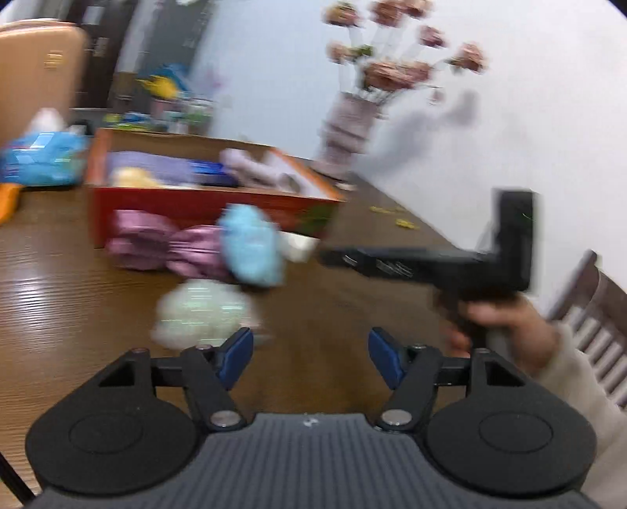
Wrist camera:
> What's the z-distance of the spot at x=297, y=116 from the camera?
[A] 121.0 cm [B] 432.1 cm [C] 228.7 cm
A
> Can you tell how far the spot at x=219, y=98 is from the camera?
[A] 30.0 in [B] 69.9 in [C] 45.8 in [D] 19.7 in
B
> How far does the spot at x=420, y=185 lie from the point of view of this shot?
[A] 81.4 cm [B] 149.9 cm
A
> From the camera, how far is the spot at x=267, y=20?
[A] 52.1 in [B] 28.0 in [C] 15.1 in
A
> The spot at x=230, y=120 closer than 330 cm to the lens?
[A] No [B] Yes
B
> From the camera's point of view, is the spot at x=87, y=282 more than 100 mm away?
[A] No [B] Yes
B
